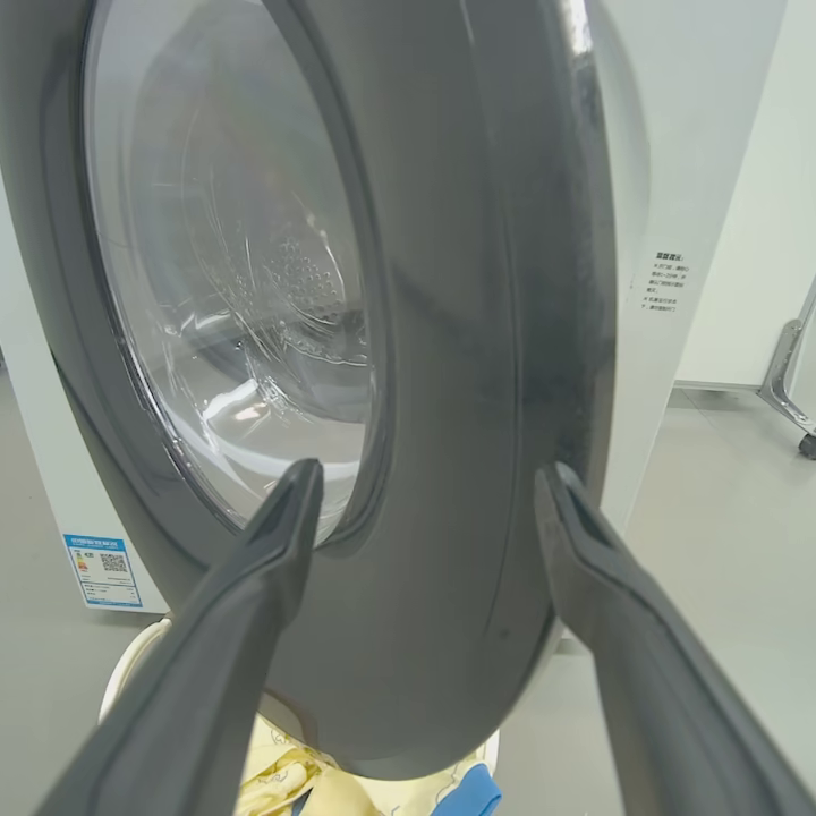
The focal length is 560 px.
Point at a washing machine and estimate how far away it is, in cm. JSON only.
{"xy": [367, 205], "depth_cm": 13.0}
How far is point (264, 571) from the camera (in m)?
0.09
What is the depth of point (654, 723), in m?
0.06
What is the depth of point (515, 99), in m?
0.10
